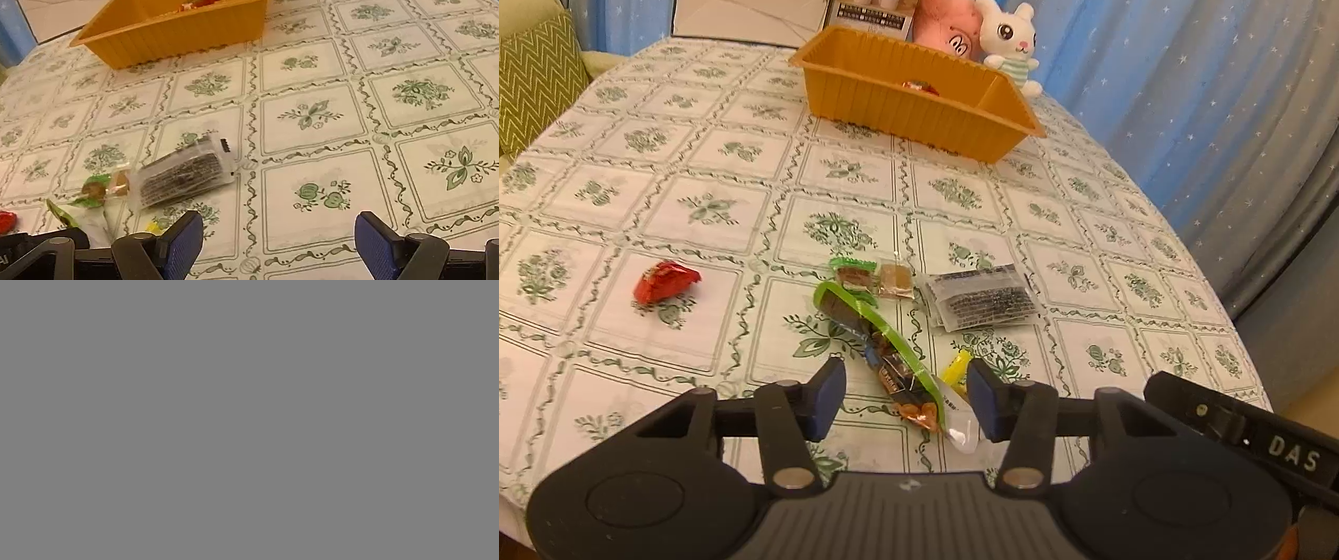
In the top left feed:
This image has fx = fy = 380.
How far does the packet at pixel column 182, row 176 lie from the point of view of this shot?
Approx. 271 mm
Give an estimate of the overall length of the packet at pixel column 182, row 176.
Approx. 89 mm
